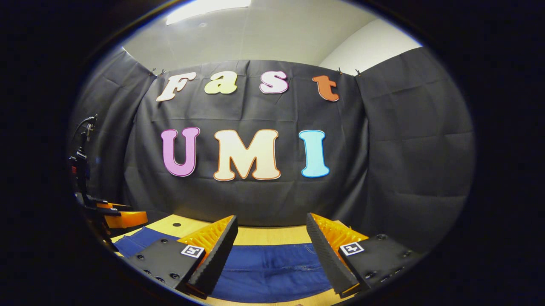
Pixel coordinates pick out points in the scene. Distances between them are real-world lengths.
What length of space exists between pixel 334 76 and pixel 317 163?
935 millimetres

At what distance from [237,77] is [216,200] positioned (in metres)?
0.87

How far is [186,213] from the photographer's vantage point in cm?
59.7

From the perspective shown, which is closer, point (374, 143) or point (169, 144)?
point (169, 144)

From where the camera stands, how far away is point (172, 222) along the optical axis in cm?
51.5

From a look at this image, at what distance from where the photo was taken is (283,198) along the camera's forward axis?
2.166ft

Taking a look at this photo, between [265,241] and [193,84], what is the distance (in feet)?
3.59

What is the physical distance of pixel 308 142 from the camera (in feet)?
2.31

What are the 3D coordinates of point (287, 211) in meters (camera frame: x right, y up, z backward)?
(0.076, -0.332, -0.659)

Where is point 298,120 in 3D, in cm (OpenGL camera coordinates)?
(14.8, 23.9, -75.7)

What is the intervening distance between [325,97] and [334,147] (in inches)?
17.17

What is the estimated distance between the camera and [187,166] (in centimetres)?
58.5

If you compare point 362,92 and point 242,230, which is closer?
point 242,230

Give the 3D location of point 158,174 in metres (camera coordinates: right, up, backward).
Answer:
(-0.629, -0.116, -0.542)

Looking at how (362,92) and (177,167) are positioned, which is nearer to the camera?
(177,167)

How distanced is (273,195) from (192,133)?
548 millimetres

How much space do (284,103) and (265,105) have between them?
12.2 cm

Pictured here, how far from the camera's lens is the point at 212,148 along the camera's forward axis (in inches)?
24.51

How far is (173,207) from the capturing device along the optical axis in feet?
1.90

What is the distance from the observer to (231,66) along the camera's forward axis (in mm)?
759

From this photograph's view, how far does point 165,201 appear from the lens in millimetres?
561
